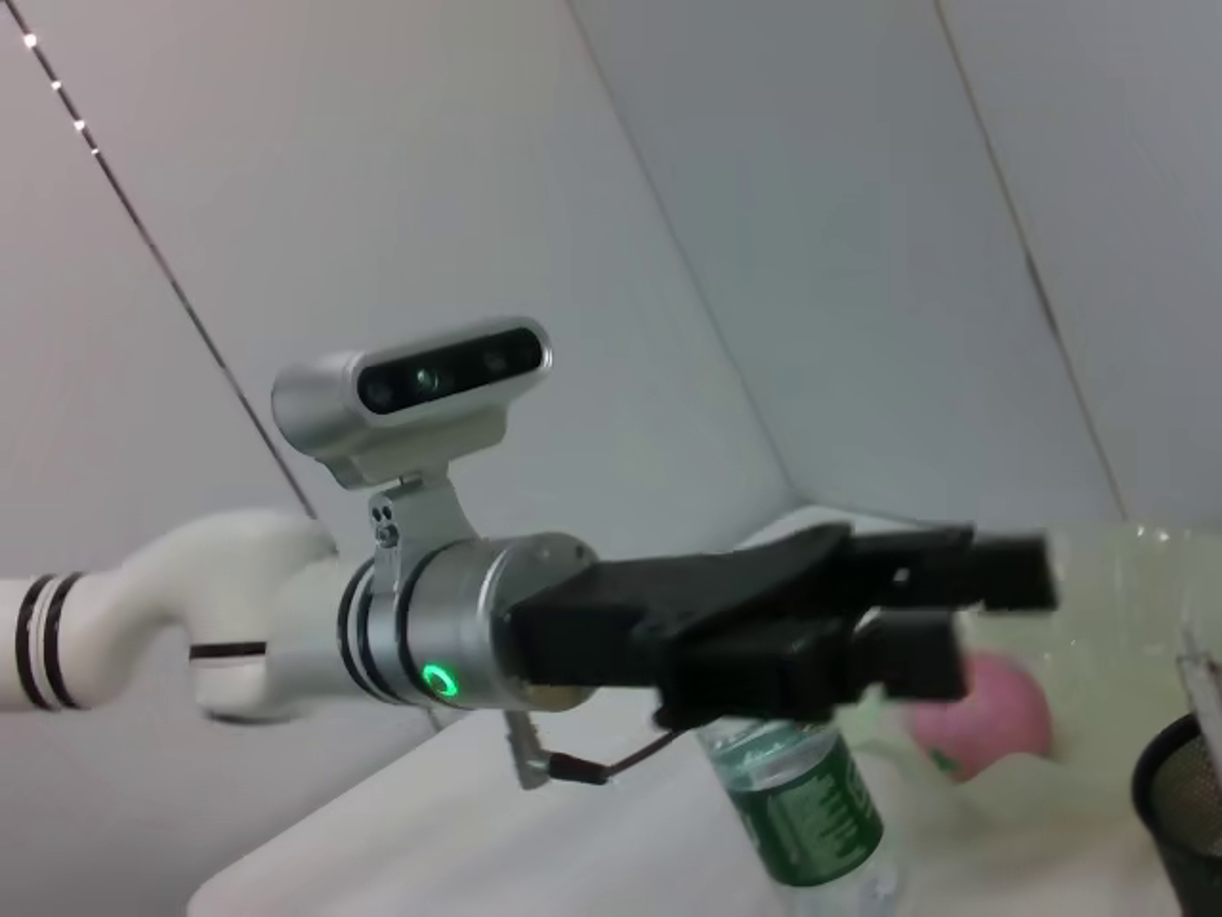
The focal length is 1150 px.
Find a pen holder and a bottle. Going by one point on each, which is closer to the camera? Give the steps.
Pen holder: pixel (1184, 805), depth ~ 38.4 cm
Bottle: pixel (802, 812), depth ~ 50.7 cm
Compare the depths: 38.4 < 50.7
Answer: pen holder
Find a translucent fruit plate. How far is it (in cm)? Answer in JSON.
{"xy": [1127, 575], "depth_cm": 62.4}
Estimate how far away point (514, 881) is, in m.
0.687
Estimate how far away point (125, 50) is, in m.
0.833
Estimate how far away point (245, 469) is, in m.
0.881
